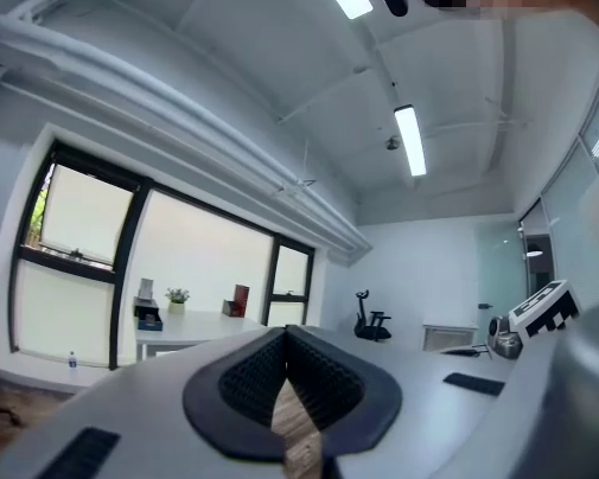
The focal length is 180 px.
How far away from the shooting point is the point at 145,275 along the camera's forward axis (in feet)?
3.976

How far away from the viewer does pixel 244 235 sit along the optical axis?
2.104 m

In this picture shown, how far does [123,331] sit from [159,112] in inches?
67.66

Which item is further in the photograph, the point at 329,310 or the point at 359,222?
the point at 359,222

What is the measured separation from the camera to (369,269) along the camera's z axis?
339.1 centimetres

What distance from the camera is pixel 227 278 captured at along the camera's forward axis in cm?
187.1

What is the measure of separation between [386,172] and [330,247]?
1805 millimetres

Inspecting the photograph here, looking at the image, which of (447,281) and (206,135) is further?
(447,281)

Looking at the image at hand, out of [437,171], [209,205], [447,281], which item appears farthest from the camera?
[437,171]

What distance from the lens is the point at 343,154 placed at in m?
2.872

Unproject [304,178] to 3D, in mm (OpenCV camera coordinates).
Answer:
(72, -831, 2367)

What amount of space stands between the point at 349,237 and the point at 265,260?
58.95 inches

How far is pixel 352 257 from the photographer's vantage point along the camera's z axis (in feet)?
12.071

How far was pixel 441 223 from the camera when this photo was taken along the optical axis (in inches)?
110.02

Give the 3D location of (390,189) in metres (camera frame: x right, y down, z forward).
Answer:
(1.955, -1.069, 3.582)

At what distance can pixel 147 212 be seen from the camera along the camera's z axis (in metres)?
1.253

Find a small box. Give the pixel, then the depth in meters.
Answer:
(148,315), 0.749 meters

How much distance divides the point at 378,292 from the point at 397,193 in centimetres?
201.4
